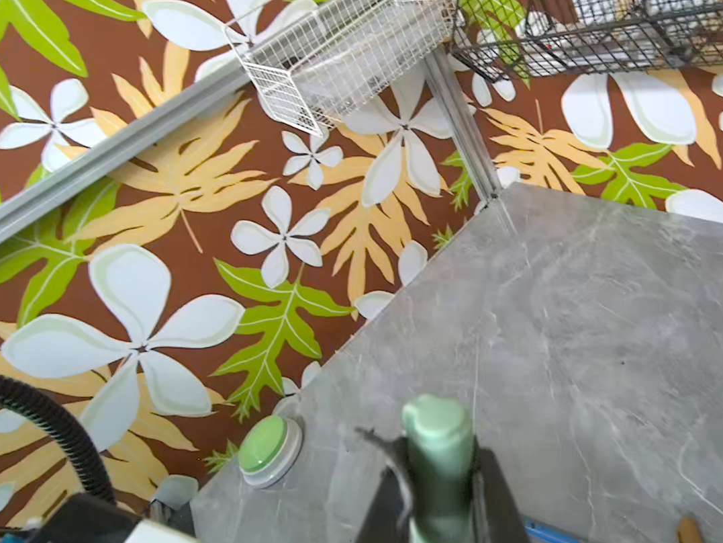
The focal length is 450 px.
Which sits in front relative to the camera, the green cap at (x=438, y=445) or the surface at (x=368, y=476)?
the green cap at (x=438, y=445)
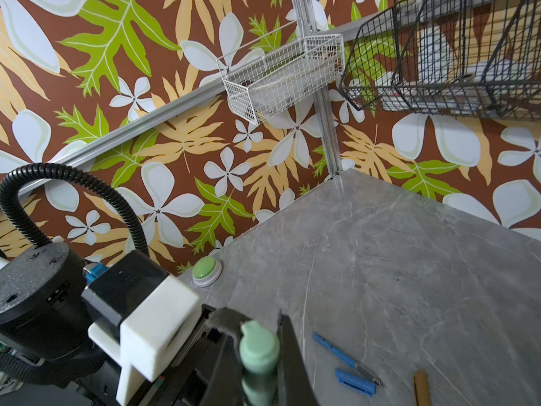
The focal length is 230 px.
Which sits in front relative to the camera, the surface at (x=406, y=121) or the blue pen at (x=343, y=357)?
the blue pen at (x=343, y=357)
